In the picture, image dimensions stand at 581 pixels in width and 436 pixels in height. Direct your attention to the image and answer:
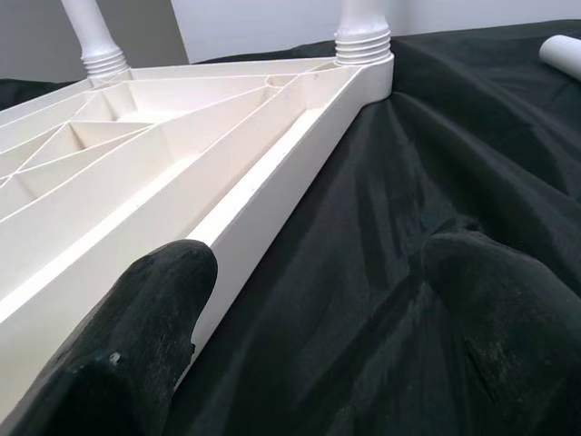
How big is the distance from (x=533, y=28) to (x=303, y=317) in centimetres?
43.1

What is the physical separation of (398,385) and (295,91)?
0.746ft

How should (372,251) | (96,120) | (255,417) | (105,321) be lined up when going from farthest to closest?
(96,120) → (372,251) → (255,417) → (105,321)

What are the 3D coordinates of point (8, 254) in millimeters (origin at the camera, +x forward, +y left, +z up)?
(170, 131, -20)

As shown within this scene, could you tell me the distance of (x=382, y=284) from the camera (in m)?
0.155

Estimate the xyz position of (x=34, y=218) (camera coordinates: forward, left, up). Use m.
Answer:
(0.179, 0.125, -0.003)

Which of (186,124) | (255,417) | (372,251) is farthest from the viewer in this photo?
(186,124)

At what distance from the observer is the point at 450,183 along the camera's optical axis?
0.665ft

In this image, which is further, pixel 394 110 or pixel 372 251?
pixel 394 110

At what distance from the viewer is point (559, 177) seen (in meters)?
0.180

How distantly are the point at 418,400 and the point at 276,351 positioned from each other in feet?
0.164

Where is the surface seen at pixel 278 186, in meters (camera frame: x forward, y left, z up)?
(0.177, 0.005, 0.012)

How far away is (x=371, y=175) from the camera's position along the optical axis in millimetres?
217

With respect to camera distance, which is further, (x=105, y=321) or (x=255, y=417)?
(x=255, y=417)

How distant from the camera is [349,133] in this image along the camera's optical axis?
0.266 metres

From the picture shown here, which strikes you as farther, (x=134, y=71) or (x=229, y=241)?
(x=134, y=71)

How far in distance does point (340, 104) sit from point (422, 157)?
2.50 inches

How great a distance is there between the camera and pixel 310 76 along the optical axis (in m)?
0.295

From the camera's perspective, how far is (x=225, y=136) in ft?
0.682

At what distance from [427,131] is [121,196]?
0.202 m

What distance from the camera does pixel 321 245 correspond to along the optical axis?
0.175 metres

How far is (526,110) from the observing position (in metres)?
0.235

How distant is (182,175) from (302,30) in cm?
39.9
